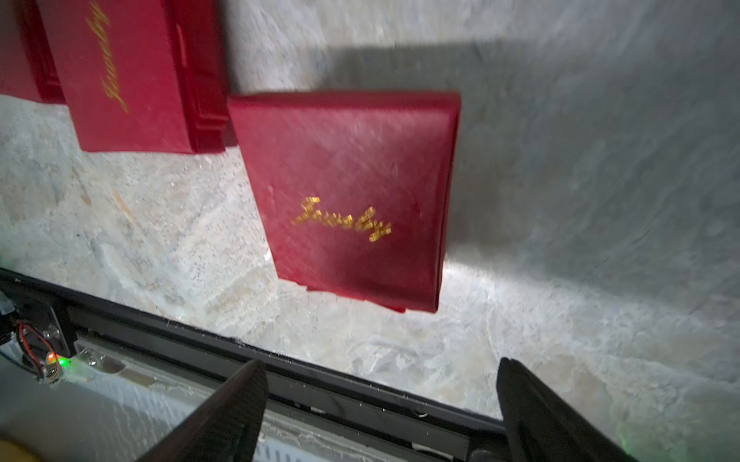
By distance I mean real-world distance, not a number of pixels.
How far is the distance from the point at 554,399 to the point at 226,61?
8.12 inches

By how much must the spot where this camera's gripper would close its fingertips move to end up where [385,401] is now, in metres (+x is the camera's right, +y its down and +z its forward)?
(0.006, 0.064, 0.089)

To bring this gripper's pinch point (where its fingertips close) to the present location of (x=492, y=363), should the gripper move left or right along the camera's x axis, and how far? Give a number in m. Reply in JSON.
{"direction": "right", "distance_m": 0.068}

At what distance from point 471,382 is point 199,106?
0.210 metres

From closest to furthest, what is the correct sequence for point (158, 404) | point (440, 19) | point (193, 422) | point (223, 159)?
1. point (193, 422)
2. point (440, 19)
3. point (223, 159)
4. point (158, 404)

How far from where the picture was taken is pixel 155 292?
0.741 ft

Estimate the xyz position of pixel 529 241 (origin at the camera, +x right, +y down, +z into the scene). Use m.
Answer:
(0.077, 0.006, 0.131)

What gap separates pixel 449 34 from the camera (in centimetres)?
11.6

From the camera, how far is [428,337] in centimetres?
16.2

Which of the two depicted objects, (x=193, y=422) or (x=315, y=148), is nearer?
(x=193, y=422)

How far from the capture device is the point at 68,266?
253mm

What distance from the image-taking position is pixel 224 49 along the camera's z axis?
0.146m

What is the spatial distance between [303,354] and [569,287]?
0.177 m

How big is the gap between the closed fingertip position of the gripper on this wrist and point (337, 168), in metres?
0.073

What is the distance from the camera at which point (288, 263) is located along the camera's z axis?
126 millimetres

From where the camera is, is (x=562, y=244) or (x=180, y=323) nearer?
(x=562, y=244)

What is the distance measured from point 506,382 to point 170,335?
27.9 cm

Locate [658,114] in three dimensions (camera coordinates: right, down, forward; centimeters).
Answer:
(11.3, -4.3, 10.4)

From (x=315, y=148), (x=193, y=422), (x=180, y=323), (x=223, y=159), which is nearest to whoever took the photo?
(x=193, y=422)

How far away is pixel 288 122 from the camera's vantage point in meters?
0.092

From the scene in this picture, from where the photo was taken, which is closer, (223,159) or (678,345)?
(678,345)

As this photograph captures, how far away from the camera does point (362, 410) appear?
0.629 ft

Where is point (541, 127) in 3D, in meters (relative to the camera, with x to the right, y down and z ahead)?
(0.073, -0.042, 0.116)

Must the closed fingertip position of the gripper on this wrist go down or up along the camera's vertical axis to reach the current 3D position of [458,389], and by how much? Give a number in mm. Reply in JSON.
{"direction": "down", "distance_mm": 45}

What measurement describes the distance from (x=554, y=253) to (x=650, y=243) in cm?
3.8

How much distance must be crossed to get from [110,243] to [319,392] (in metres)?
0.216

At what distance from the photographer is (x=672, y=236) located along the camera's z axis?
0.114 m
